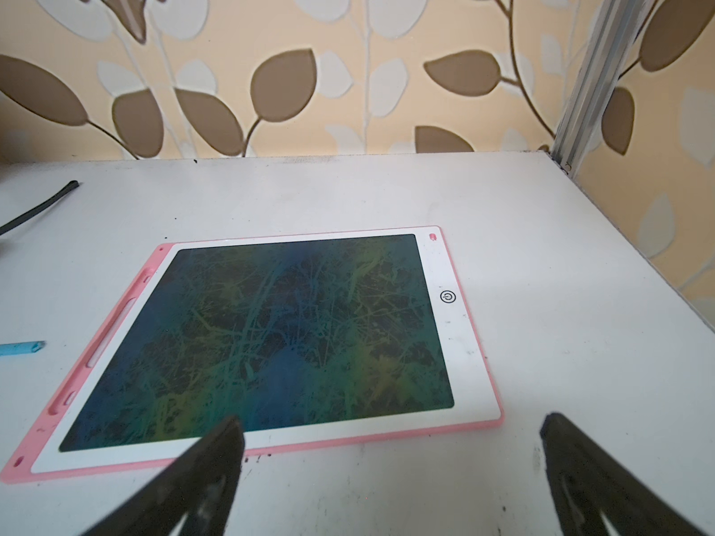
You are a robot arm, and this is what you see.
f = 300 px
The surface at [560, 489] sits 86 millimeters from the camera.
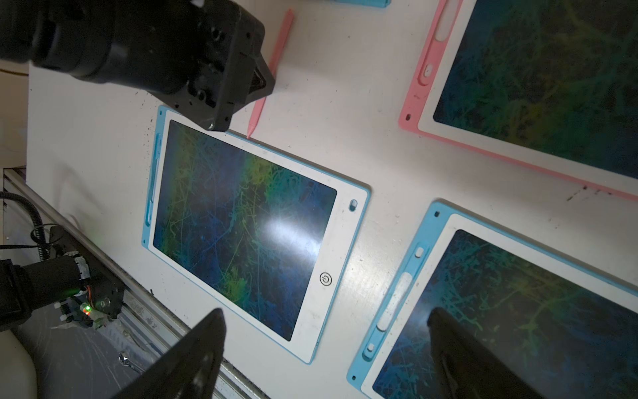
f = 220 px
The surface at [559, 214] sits 157 millimeters from the camera.
